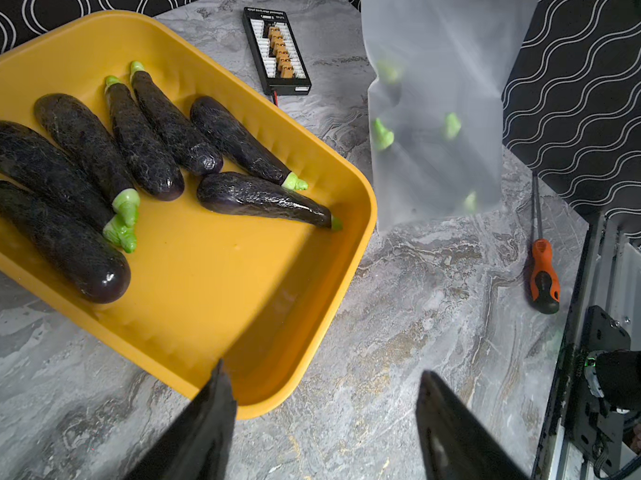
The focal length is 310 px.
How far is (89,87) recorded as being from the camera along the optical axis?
0.336 meters

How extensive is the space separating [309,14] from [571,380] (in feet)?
2.136

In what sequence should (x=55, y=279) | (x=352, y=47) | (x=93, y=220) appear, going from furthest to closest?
(x=352, y=47) > (x=93, y=220) > (x=55, y=279)

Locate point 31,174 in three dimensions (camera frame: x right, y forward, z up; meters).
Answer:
(-0.247, 0.270, 0.053)

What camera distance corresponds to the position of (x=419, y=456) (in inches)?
13.14

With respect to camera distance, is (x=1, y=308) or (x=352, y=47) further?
(x=352, y=47)

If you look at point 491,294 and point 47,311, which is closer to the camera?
point 47,311

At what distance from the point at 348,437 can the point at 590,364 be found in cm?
34.8

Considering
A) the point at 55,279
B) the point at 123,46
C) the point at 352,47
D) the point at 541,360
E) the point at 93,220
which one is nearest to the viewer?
the point at 55,279

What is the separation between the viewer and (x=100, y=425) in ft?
0.867

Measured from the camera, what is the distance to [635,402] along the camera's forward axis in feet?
1.244

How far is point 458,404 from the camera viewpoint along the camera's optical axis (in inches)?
3.14

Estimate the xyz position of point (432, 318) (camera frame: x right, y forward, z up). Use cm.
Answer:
(13.8, 39.1, -8.8)

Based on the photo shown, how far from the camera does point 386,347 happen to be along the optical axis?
14.19 inches

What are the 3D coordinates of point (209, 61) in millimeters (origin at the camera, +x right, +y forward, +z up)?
(-117, 323, 178)

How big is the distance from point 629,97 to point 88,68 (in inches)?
28.24

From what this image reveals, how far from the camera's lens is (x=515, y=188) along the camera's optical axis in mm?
528

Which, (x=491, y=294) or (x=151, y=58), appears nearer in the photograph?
(x=151, y=58)

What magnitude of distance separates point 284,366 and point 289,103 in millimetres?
323

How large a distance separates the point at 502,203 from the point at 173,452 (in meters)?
0.553

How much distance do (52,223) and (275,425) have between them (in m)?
0.251

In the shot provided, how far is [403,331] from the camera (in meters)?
0.373

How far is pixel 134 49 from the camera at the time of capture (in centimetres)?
34.1
